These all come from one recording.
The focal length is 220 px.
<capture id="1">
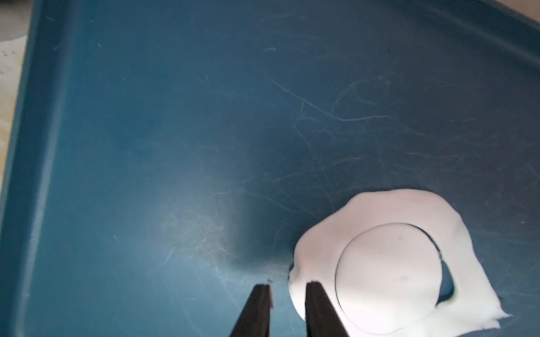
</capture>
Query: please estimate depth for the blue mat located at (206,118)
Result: 11.7 cm
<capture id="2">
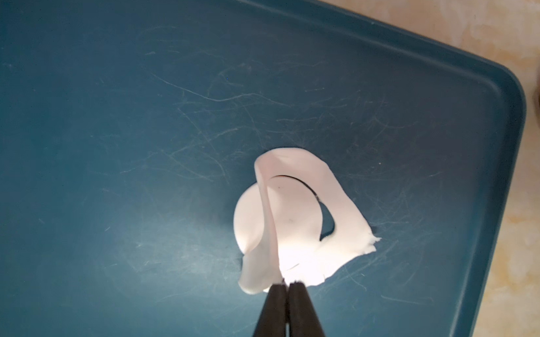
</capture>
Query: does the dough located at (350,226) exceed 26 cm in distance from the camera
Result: no
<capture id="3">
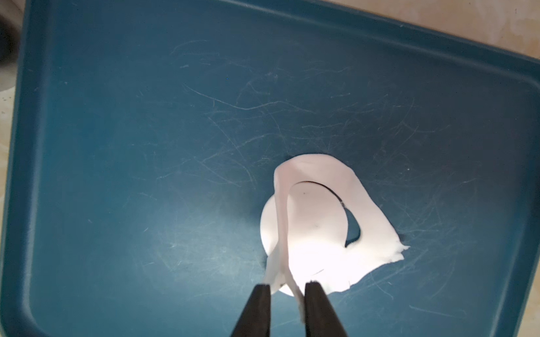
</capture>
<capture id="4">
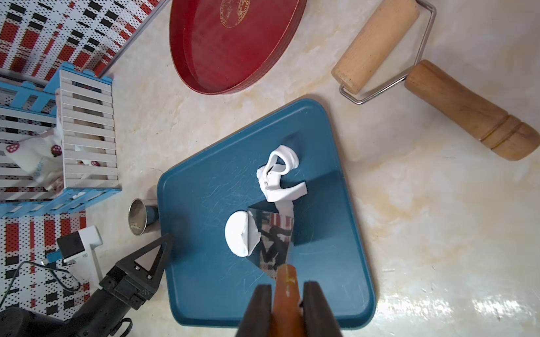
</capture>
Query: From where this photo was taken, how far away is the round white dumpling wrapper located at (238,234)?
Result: 34.0 cm
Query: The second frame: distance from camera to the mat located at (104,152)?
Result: 15.1 cm
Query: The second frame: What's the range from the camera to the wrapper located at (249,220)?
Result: 15.4 cm
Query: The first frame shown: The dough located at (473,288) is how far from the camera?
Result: 12.4 cm
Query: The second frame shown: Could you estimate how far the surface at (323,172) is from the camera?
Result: 15.8 cm
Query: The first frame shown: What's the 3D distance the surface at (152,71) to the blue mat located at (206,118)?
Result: 3.3 cm
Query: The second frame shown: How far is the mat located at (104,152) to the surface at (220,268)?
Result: 10.5 cm
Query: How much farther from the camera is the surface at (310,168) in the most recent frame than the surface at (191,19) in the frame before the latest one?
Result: 12.9 cm
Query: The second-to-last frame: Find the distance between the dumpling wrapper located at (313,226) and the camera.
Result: 15.6 cm
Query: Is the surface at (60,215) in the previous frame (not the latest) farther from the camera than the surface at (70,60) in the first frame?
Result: yes
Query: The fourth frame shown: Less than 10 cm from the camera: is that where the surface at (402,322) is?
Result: no
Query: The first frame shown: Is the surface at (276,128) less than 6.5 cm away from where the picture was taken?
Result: no
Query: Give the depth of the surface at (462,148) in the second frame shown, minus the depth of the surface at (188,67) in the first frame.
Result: 5.4 cm
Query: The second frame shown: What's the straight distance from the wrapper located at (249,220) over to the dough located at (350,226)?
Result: 7.4 cm
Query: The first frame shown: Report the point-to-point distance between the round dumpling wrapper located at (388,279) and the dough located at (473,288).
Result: 5.7 cm
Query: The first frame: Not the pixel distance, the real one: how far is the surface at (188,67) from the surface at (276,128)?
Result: 5.2 cm
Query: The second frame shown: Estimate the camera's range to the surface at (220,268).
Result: 15.8 cm
